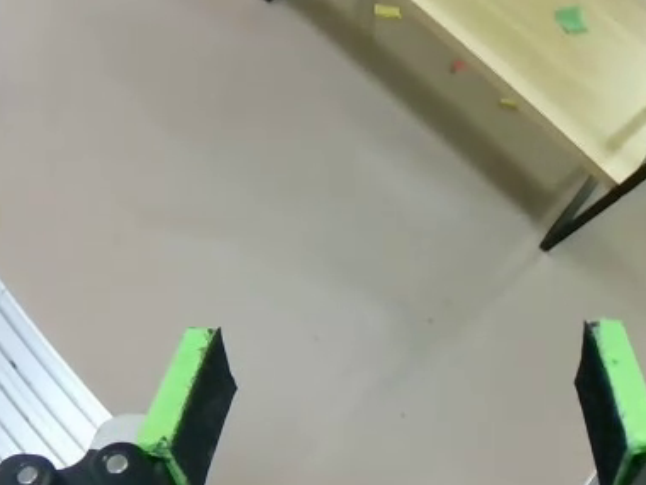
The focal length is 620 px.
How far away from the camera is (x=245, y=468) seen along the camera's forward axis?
1.656 ft

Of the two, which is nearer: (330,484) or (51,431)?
(330,484)

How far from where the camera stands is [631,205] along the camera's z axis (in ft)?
1.984

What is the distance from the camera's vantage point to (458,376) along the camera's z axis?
54.1 centimetres

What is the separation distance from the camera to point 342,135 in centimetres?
60.0

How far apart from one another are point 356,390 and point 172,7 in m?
0.443

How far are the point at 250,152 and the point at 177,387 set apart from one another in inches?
19.08

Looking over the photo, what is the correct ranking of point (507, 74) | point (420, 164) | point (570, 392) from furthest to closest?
point (420, 164) > point (570, 392) > point (507, 74)

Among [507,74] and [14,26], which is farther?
[14,26]

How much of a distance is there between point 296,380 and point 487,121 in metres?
0.327

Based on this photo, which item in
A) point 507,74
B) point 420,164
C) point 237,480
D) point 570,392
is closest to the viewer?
point 507,74

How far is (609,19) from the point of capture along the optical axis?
47.7 centimetres

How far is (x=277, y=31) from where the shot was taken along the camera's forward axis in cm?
62.8

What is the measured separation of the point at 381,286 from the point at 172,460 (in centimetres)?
46.2

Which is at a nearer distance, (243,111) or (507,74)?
(507,74)

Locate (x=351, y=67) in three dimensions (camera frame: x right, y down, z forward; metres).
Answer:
(0.028, -0.183, 0.623)

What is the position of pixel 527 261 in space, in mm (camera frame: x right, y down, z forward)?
(200, 20, 578)

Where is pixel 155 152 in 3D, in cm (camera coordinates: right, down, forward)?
(-16.4, -8.5, 57.9)

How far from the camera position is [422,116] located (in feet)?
2.010

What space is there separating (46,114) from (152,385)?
0.292 meters

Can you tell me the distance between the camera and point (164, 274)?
21.53 inches

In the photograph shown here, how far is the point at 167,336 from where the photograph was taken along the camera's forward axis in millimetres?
531

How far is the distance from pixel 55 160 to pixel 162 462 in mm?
535
